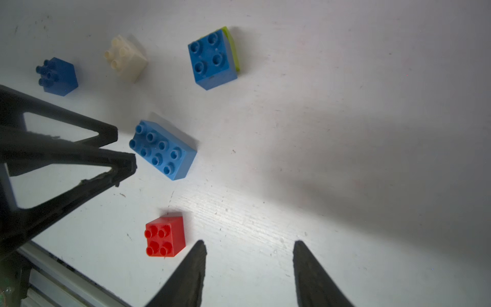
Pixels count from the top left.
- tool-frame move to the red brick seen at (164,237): 8 centimeters to the left, 6 centimeters down, 5 centimeters forward
